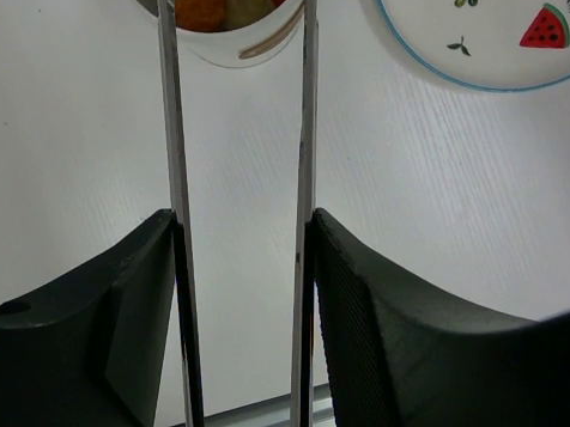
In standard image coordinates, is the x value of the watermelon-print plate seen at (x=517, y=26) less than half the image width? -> no
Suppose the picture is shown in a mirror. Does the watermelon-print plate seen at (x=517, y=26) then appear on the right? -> no
